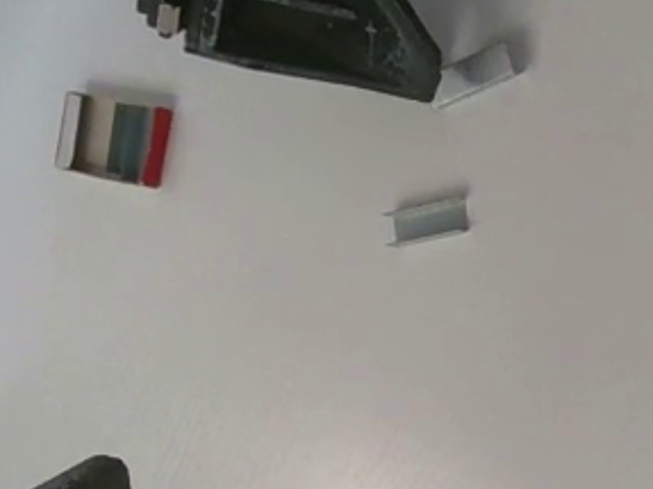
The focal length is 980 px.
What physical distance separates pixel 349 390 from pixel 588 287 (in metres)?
0.11

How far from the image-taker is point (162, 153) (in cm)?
47.6

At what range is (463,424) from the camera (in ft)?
1.19

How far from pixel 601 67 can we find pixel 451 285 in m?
0.10

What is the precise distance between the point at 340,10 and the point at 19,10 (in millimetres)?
277

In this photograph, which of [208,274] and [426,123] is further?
[208,274]

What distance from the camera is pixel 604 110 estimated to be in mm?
338

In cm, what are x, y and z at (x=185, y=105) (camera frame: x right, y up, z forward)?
(-6.3, 6.2, 47.2)

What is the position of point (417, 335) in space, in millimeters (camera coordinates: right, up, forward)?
(36, -36, 378)

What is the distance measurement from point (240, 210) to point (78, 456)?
0.530 feet

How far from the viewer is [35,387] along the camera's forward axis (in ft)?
1.74

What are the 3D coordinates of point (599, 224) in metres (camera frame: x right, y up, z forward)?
(0.095, 0.007, 0.335)

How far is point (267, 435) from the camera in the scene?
1.389ft

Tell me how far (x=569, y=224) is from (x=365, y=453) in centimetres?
12.5

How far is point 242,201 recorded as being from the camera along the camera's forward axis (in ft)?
1.45

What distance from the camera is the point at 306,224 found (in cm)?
41.9

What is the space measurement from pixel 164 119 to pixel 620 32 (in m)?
0.22

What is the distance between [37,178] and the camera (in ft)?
1.77

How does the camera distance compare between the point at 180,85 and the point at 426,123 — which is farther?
the point at 180,85

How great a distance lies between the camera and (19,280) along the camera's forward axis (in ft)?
1.78
